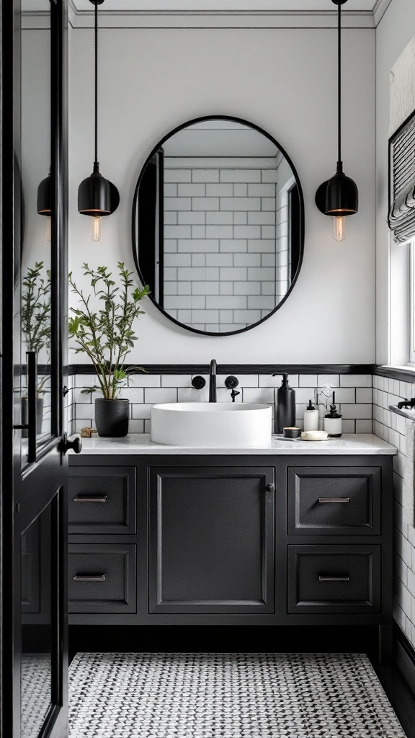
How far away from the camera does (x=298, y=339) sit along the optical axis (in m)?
3.00

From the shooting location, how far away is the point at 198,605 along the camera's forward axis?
251 centimetres

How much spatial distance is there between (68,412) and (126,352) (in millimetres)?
385

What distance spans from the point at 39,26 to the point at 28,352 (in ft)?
2.69

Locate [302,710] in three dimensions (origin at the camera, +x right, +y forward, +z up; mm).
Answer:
(324, 2174, -1159)

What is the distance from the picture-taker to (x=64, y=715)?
1817 mm

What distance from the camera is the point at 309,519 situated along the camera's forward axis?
8.30 feet

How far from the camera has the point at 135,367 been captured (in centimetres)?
295

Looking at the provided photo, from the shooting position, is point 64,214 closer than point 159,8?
Yes

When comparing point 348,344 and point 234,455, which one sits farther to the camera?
point 348,344

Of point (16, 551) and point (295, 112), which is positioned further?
point (295, 112)

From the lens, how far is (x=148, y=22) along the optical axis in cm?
294

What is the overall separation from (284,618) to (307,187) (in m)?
1.88

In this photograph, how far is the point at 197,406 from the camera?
9.39ft

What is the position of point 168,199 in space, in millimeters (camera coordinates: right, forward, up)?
(-177, 2949, 780)

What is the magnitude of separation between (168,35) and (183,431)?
1828 mm

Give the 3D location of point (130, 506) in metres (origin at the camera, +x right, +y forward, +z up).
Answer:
(-0.30, 2.52, -0.54)

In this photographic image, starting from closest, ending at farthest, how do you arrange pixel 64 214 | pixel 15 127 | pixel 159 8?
pixel 15 127 → pixel 64 214 → pixel 159 8

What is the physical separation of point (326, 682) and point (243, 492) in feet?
2.45

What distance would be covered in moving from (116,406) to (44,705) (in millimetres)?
1345

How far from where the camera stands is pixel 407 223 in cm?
228

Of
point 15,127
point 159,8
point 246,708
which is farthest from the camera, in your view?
point 159,8

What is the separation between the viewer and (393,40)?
2.64 meters
